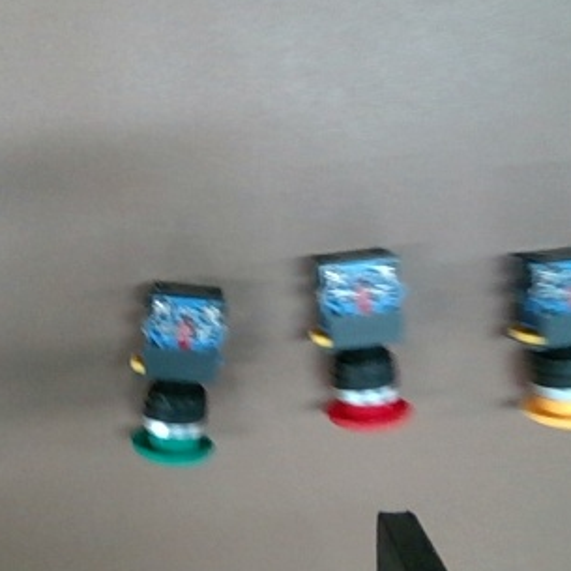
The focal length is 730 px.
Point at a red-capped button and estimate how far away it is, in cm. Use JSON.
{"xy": [362, 339], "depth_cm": 30.9}
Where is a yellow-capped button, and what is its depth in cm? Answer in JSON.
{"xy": [568, 339], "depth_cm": 31.0}
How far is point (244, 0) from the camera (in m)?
0.307
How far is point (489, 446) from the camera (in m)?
0.351
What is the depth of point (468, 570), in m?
0.365
